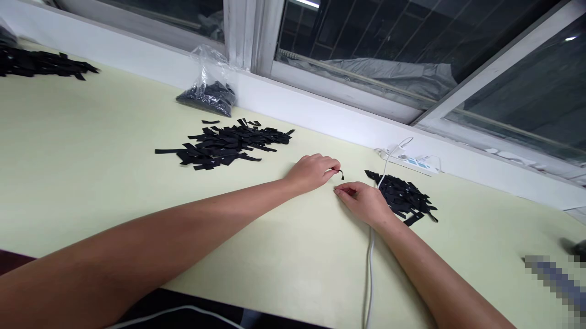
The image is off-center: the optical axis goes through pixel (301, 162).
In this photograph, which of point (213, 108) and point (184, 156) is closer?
point (184, 156)

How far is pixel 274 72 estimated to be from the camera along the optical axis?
56.7 centimetres

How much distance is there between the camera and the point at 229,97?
0.50 m

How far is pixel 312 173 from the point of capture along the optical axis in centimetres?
27.8

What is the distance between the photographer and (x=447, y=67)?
58.8cm

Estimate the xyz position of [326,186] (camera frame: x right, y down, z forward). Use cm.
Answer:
(6.2, 7.8, 35.8)

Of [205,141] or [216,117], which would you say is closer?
[205,141]

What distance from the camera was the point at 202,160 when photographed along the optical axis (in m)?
0.31

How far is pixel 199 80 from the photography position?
443 millimetres

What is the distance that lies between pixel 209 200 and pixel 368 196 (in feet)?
0.88

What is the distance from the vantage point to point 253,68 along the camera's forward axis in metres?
0.56

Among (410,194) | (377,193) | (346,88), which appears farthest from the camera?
(346,88)

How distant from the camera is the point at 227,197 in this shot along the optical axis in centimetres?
21.4

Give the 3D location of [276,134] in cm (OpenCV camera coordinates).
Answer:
(-8.1, -12.3, 48.1)

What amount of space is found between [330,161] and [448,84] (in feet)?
2.57

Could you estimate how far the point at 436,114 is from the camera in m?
0.54

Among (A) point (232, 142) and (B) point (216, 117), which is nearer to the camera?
(A) point (232, 142)

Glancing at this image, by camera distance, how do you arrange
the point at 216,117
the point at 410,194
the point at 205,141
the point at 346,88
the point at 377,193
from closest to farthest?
the point at 377,193, the point at 205,141, the point at 410,194, the point at 216,117, the point at 346,88

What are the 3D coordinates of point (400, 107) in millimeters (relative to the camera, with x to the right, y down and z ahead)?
(389, -287, 572)

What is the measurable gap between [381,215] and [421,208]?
23.3 cm

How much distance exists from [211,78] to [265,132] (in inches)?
12.79

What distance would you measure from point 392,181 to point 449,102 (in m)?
0.42

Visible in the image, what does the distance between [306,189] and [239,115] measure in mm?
449
